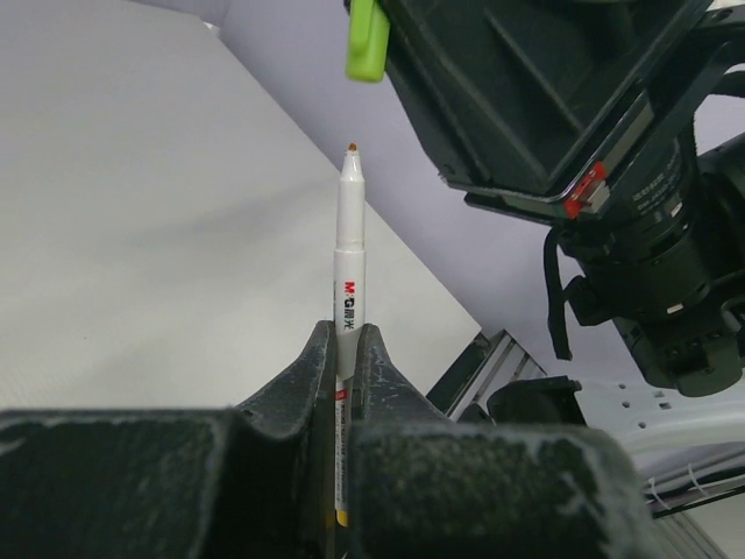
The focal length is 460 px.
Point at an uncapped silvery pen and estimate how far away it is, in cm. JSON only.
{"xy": [348, 262], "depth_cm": 13.5}
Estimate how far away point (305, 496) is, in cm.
5.5
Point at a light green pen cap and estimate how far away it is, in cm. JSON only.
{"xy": [367, 41], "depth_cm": 12.5}
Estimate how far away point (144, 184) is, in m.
0.456
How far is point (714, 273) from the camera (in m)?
0.214
